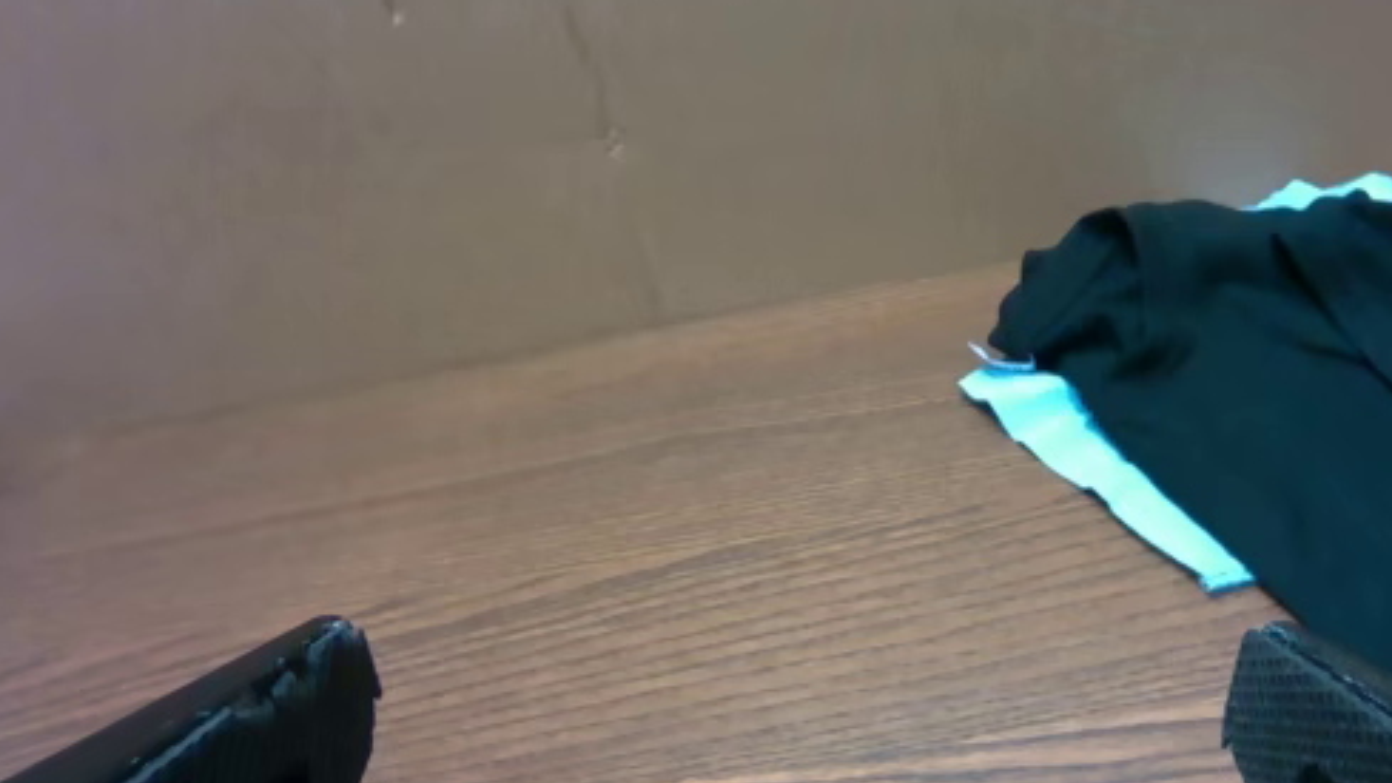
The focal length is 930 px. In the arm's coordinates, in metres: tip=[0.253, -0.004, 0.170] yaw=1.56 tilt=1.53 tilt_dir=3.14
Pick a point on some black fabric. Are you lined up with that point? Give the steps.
Black fabric: pixel (1387, 377)
Going straight down, the gripper lands: below the image
Offset right in the image ~ 0.212 m
Offset up in the image ~ 0.256 m
Image right, in the arm's axes = (cos(yaw), sin(yaw)) = (cos(1.56), sin(1.56)) = (0.011, 1.000)
Image up, in the arm's axes = (-sin(yaw), cos(yaw)) = (-1.000, 0.011)
Move = offset right * image right + offset up * image up = 0.212 * (0.011, 1.000) + 0.256 * (-1.000, 0.011) = (-0.254, 0.215) m
New position = tip + move = (0.253, -0.004) + (-0.254, 0.215) = (-0.001, 0.211) m
Length of the move = sqrt((-0.254)**2 + 0.215**2) = 0.333 m
Lined up (within 0.02 m)? 0.333 >= 0.02, so no
